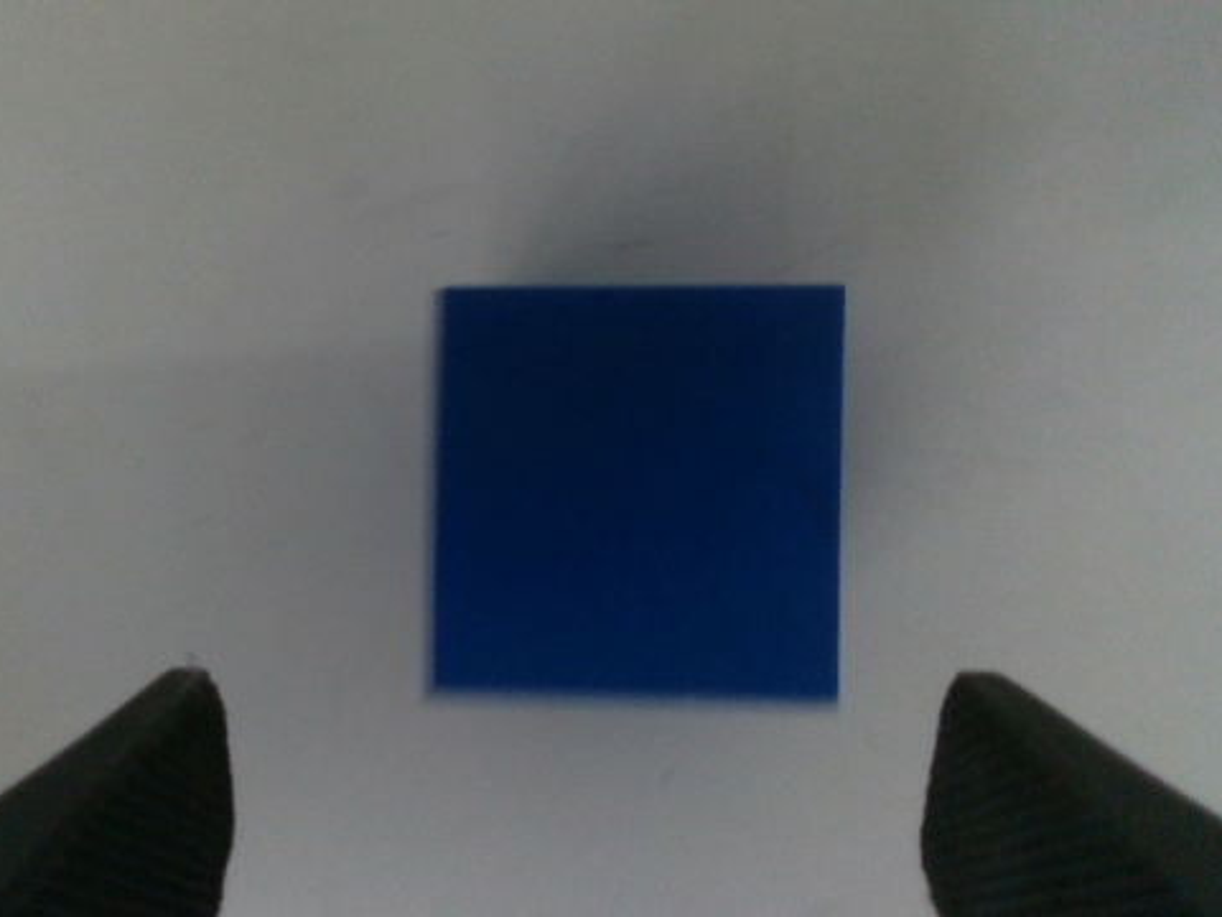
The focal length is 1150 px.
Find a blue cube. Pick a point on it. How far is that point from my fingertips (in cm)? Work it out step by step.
Where the fingertips would meet: at (576, 763), depth: about 11.9 cm
Blue cube: at (640, 457), depth: about 14.9 cm
Ahead = object depth - fingertip depth = 14.9 - 11.9 = 3.0 cm
Right of the fingertips: about 1.0 cm
Down from the fingertips: about -3.1 cm
Straight-line distance = sqrt(ahead^2 + right^2 + down^2) = sqrt(3.0^2 + 1.0^2 + (-3.1)^2) = 4.4 cm
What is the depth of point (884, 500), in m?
0.192
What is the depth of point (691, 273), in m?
0.193
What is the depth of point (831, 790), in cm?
19.5
